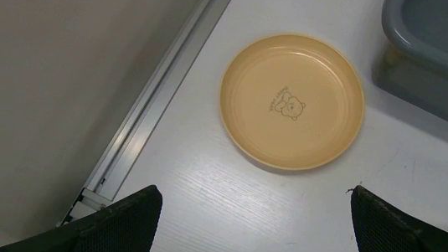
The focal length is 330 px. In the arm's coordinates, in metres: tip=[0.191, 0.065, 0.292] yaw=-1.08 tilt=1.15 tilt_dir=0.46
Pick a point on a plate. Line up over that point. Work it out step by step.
Plate: at (292, 95)
Going straight down, the gripper lands at: (247, 225)
Offset right in the image ≈ 0.058 m
Offset up in the image ≈ 0.179 m
Image right, in the arm's axes = (cos(yaw), sin(yaw)) = (cos(-1.08), sin(-1.08)) = (0.471, -0.882)
Image up, in the arm's axes = (-sin(yaw), cos(yaw)) = (0.882, 0.471)
Move = offset right · image right + offset up · image up = 0.058 · (0.471, -0.882) + 0.179 · (0.882, 0.471) = (0.185, 0.033) m
Target = tip + move = (0.191, 0.065) + (0.185, 0.033) = (0.376, 0.098) m
Distance to move = √(0.185² + 0.033²) = 0.188 m
Lined up to begin with (within 0.02 m)? 0.188 ≥ 0.02, so no
